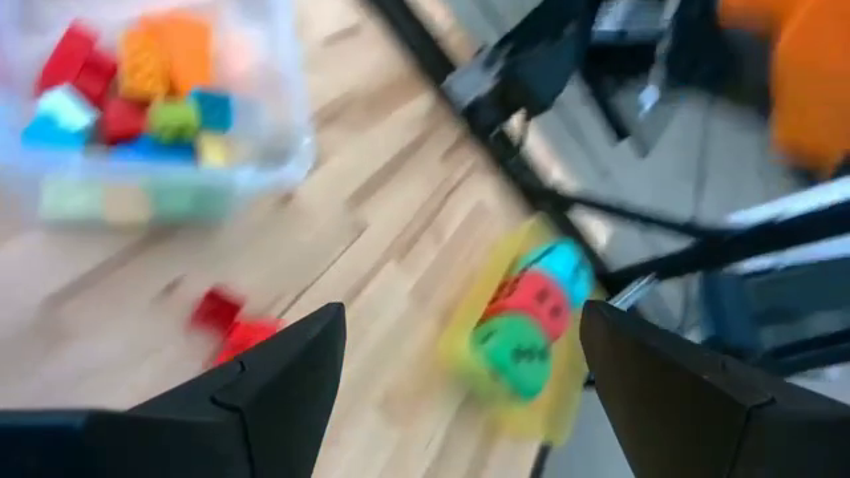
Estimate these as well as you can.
If the camera were rotated 180 degrees about its viewing axis, would the green block at (173, 113) appear to the left of the gripper?

no

If this picture were rotated 90 degrees counterclockwise, which of the orange block at (142, 68) or the red block at (529, 294) would be further left?

the orange block

First claim: the green block at (173, 113) is nearer the camera than the red block at (529, 294). Second claim: the red block at (529, 294) is nearer the camera than the green block at (173, 113). Which is false, the first claim or the second claim?

the second claim

Along the camera's left-right direction, which way would the red block at (529, 294) have to move to get farther from the green block at (173, 113): right or left?

right

If the red block at (529, 294) were nudged slightly rightward in the image, would it get farther sideways from the orange block at (142, 68)?

yes

